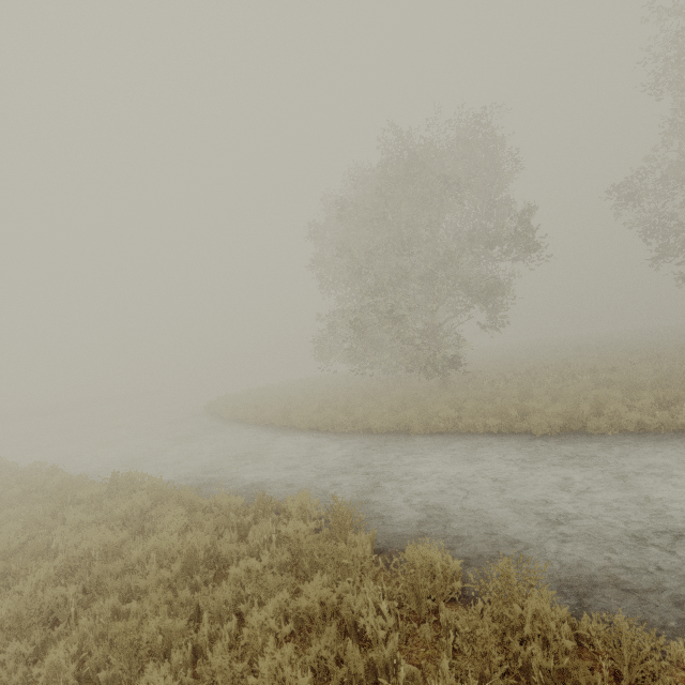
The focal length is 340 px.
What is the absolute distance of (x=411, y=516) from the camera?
6539 millimetres

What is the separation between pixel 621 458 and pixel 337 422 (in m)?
9.20

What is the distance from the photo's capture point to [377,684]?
3340 millimetres

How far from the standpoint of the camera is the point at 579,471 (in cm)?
752

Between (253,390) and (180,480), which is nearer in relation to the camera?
(180,480)

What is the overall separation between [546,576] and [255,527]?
4.53 m

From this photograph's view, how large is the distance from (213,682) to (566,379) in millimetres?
16849

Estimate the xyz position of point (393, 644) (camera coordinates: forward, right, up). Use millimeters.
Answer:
(3406, 506, -3007)

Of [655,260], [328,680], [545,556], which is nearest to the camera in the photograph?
[328,680]

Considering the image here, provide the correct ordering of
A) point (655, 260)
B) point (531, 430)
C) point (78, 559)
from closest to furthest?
point (78, 559) < point (531, 430) < point (655, 260)

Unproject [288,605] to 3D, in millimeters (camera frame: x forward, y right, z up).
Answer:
(4562, -720, -3500)

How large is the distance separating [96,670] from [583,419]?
1124 cm

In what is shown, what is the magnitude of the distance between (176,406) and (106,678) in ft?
110

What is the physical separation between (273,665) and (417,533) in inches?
130

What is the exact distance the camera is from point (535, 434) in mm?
9930

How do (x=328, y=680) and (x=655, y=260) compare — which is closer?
(x=328, y=680)

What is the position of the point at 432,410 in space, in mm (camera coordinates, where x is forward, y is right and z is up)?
(12688, 3350, -2518)

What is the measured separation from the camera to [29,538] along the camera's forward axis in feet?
23.9

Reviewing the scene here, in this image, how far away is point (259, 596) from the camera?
451 centimetres

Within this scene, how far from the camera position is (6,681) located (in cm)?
361

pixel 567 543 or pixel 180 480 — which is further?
pixel 180 480

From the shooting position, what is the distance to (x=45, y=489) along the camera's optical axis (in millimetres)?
10438
